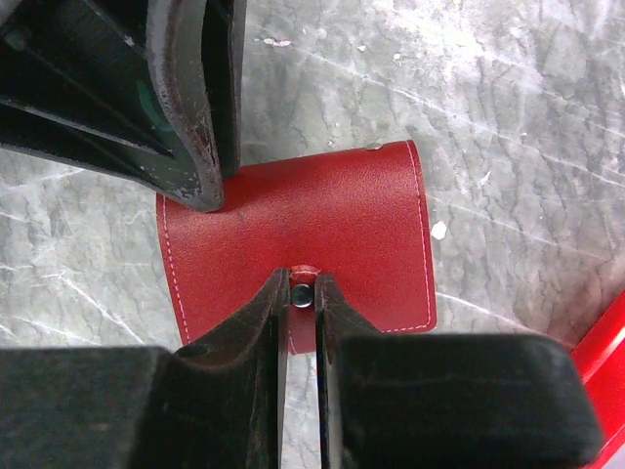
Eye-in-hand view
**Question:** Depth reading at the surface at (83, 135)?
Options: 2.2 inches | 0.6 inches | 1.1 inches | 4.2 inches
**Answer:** 4.2 inches

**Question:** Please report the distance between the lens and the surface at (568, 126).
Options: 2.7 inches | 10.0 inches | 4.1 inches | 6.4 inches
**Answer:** 6.4 inches

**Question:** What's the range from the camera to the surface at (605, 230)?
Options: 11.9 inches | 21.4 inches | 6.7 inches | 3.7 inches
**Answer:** 6.7 inches

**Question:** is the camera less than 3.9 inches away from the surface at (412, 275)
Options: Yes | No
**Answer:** No

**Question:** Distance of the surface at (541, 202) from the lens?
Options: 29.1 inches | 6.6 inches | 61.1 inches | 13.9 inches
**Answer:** 6.6 inches

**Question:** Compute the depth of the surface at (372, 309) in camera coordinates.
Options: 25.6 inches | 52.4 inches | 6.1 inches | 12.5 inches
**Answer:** 6.1 inches

